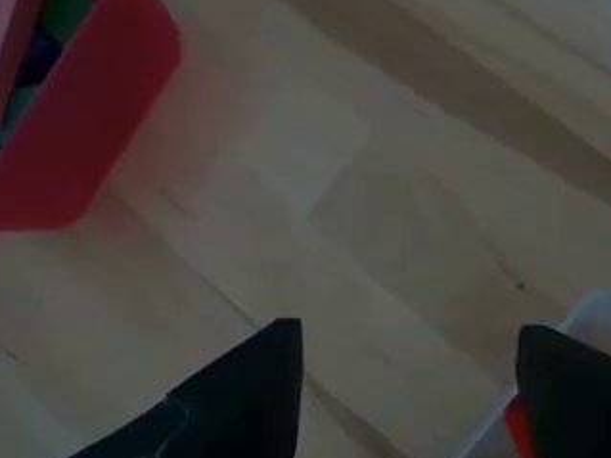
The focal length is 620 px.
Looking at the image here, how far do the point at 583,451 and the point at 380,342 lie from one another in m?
0.165

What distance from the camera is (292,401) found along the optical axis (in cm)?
9.4

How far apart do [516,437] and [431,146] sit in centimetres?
11.4

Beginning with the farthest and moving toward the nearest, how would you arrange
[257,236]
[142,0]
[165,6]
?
[165,6] > [257,236] > [142,0]

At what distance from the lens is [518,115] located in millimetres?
237

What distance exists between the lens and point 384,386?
24.0 centimetres

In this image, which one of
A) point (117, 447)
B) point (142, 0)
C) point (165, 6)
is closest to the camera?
point (117, 447)

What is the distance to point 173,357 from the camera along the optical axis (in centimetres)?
26.7

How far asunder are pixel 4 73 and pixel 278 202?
129 mm

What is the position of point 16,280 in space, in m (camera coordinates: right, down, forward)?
(-0.131, 0.024, 0.293)

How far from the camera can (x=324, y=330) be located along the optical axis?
0.250m

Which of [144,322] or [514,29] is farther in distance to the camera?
[144,322]

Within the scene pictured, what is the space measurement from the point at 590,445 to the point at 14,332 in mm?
272

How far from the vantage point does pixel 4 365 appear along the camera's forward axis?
11.40 inches

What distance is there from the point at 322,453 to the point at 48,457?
12.4cm

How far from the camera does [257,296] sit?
260 millimetres

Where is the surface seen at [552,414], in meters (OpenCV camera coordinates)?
(0.036, 0.027, 0.088)

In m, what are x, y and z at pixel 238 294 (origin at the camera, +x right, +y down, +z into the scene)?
(-0.027, 0.027, 0.262)

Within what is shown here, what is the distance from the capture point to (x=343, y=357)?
246 millimetres

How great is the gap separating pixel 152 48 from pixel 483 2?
13.5 centimetres

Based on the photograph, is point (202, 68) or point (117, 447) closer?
point (117, 447)

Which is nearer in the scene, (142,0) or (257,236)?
(142,0)

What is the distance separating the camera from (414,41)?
253mm
